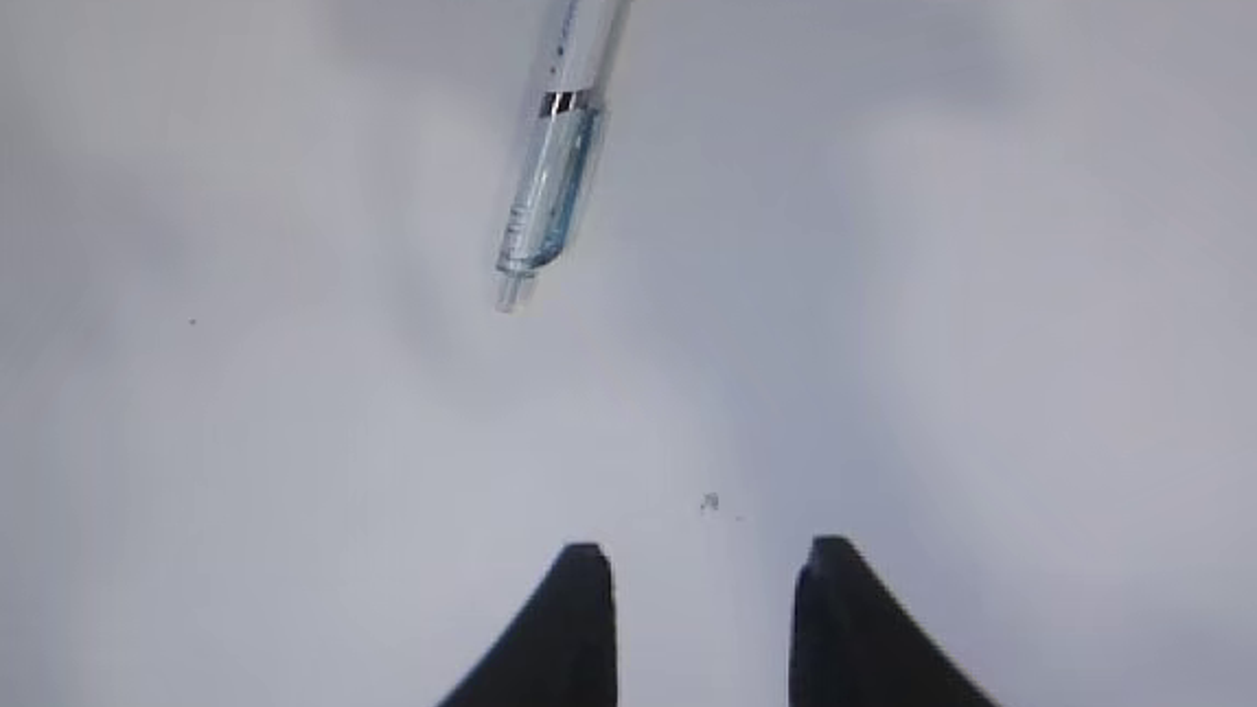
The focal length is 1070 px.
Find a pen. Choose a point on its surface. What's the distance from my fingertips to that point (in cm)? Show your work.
Where the fingertips would meet: at (694, 571), depth ≈ 12.1 cm
Pen: at (566, 123), depth ≈ 27.6 cm
Forward = object depth − fingertip depth = 27.6 − 12.1 = 15.5 cm
Right of the fingertips ≈ -3.4 cm
Down from the fingertips ≈ -8.2 cm
Distance = √(forward² + right² + down²) = √(15.5² + (-3.4)² + (-8.2)²) = 17.9 cm
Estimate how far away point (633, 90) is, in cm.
27.9
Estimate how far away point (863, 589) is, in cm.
10.4
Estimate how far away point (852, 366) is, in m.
0.282
